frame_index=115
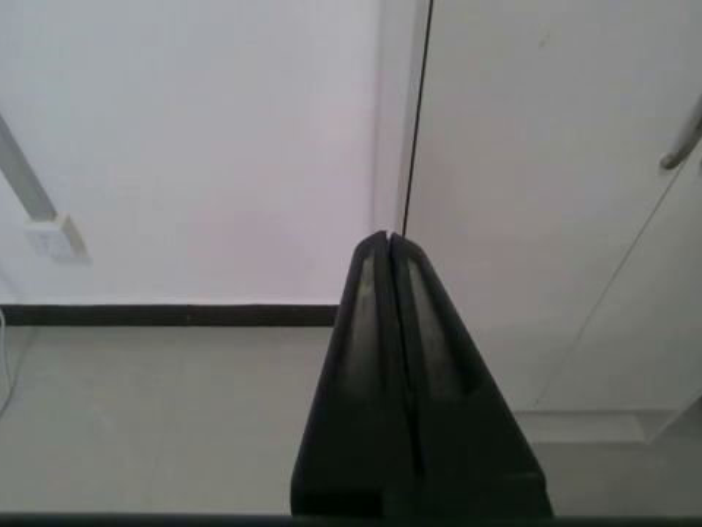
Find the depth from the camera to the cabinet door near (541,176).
38.3 centimeters
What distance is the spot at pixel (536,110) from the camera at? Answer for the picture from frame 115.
34.1 centimeters
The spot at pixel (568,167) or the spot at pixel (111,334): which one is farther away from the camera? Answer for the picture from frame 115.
the spot at pixel (111,334)
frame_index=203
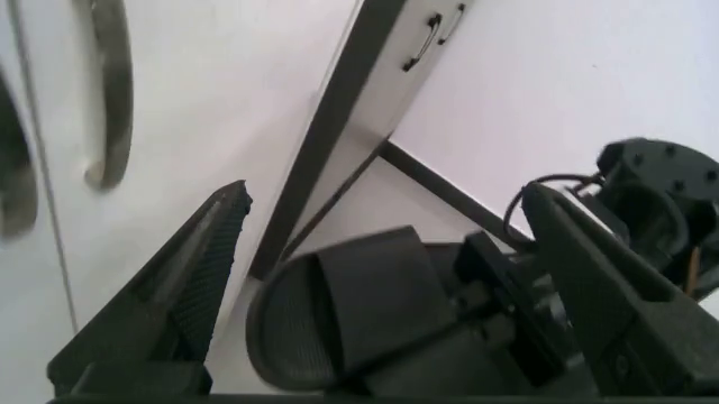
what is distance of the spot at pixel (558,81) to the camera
98.6 centimeters
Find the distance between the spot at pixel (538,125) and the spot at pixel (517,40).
23.7 centimeters
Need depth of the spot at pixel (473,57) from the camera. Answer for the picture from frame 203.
97.7 centimeters
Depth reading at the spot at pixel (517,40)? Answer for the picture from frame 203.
95.8 centimeters
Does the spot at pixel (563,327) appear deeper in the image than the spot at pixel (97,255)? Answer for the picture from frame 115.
no
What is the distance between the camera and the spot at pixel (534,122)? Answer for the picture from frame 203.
102.9 centimeters
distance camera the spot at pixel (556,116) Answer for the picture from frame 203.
101.4 centimeters
